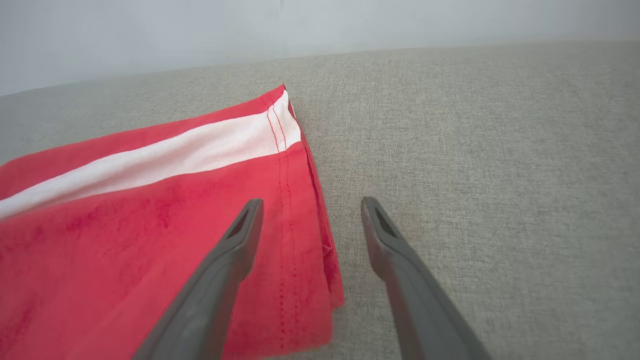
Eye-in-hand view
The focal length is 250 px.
How much distance separates the camera from the point at (348, 75)? In centimetres, please. Format: JSON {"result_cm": 20.7}
Looking at this photo, is the point at (85, 52) or the point at (353, 208) farther from where the picture was taken? Format: JSON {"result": "point at (85, 52)"}
Tell me how much more distant the point at (387, 76) is than the point at (575, 328). In centimetres, please. Format: JSON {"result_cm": 10.4}
When you look at this picture and think about how far things are from the camera, which would you say is nearer, the point at (561, 34) or the point at (157, 59)? Format: JSON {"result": "point at (561, 34)"}
Let me check the distance from the point at (353, 208) to the point at (561, 34). In centimetres, please. Format: JSON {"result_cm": 39.7}
